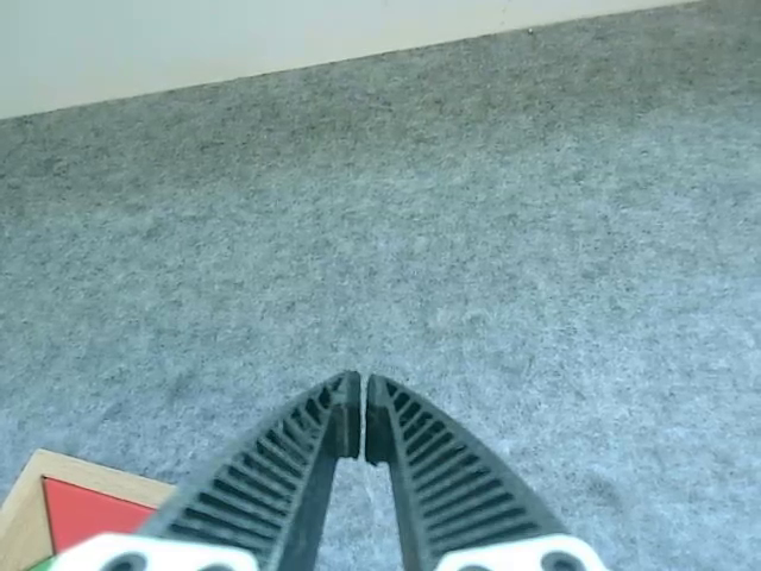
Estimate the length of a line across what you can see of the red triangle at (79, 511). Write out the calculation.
True size ~ 3.6 cm
Edge pixels: (47, 516), (134, 503)
Size in the image = sqrt((134 - 47)**2 + (516 - 503)**2) = 88 px
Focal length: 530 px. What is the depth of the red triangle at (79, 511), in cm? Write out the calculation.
Distance from the camera = focal length * true size / size in the image = 530 * 3.6 / 88 = 21.7 cm
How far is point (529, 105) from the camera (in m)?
0.32
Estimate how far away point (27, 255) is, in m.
0.30
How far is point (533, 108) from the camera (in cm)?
31.3
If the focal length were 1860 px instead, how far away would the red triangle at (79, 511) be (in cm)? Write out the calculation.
Distance from the camera = focal length * true size / size in the image = 1860 * 3.6 / 88 = 76.1 cm
